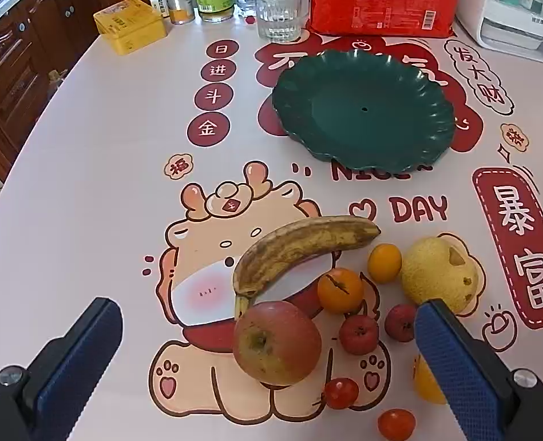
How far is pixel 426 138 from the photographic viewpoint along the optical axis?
1.289 ft

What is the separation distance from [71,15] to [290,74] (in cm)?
173.4

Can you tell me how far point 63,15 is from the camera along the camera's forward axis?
137.4cm

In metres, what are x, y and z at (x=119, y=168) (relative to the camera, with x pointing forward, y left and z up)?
(0.406, 0.189, 0.063)

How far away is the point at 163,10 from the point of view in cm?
61.2

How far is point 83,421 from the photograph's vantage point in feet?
0.82

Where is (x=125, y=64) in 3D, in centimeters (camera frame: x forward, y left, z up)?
(54.0, 25.9, 27.4)

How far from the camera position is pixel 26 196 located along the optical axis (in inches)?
15.36

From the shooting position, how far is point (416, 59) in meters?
0.52

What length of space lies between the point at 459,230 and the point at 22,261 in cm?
49.8

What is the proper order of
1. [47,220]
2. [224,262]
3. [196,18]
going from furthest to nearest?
1. [196,18]
2. [47,220]
3. [224,262]

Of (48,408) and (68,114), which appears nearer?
(48,408)

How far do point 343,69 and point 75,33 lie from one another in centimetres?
176.8

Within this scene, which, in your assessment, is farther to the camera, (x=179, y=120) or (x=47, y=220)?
(x=179, y=120)

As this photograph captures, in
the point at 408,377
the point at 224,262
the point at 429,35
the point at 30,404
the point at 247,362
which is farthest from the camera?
the point at 429,35

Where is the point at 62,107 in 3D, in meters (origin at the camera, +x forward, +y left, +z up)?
(0.486, 0.346, 0.183)

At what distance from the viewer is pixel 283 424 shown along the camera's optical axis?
25.5cm

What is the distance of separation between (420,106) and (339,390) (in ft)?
1.22

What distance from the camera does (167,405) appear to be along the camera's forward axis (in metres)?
0.26

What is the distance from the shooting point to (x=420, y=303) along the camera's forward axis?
0.27 metres

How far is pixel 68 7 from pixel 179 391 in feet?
6.51

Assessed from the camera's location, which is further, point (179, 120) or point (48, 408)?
point (179, 120)

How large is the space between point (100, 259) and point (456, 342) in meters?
0.34
